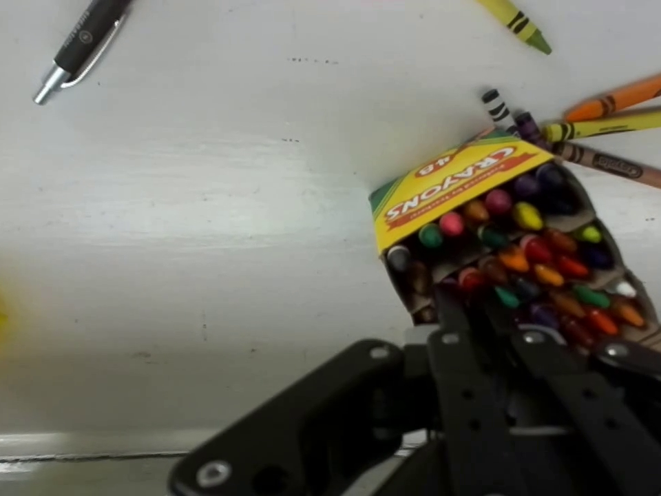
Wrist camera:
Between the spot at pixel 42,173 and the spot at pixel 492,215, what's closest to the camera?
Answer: spot at pixel 492,215
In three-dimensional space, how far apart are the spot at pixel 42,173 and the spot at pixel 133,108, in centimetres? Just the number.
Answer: 5.9
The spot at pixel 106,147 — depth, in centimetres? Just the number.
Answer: 26.2
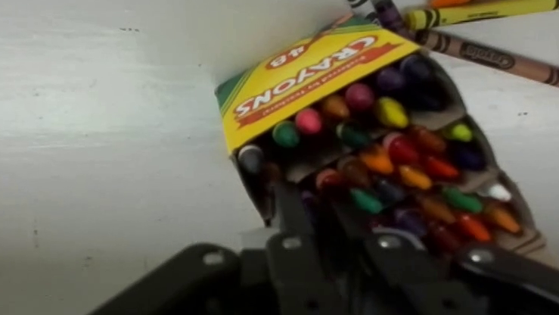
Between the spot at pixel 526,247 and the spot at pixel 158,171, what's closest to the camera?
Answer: spot at pixel 526,247
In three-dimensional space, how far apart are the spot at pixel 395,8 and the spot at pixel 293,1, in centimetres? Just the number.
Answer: 4.7
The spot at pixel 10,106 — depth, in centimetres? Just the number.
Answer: 25.3
